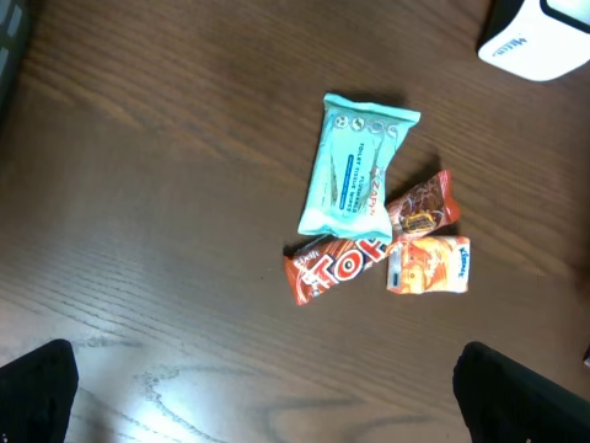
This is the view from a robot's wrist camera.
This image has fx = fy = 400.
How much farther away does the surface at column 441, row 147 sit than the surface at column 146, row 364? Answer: ~2.4 inches.
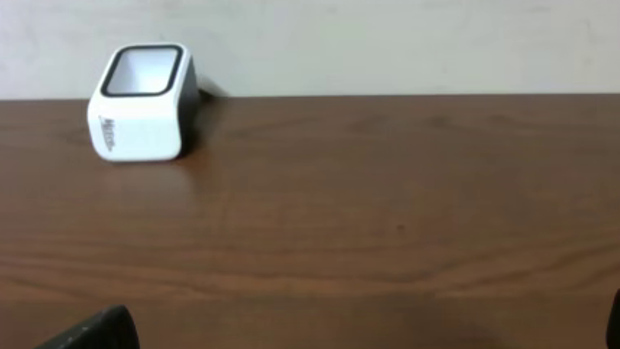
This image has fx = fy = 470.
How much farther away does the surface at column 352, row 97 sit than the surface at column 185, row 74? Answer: ~4.5 inches.
